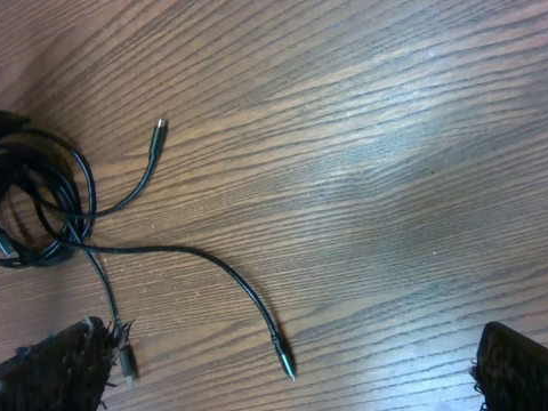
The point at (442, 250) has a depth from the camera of 24.8 cm.
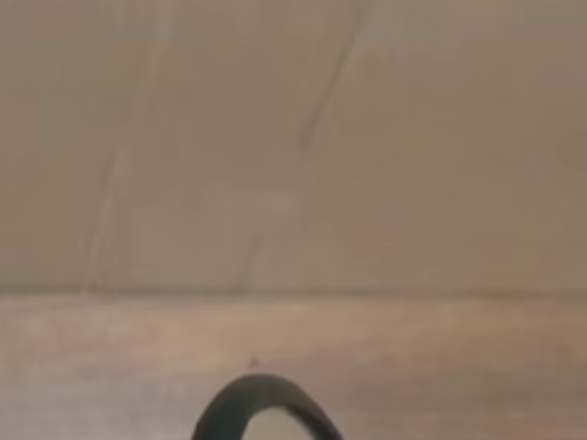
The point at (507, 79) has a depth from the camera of 62.9 cm.
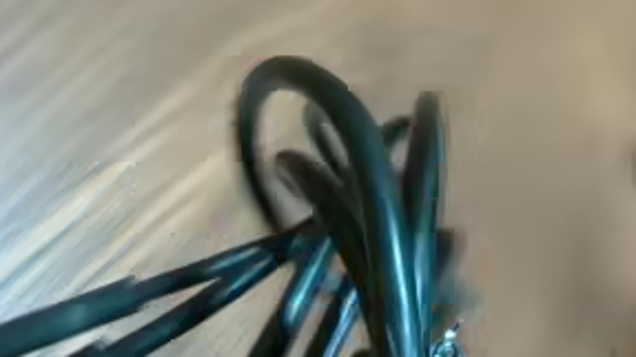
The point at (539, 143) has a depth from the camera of 51.2 cm.
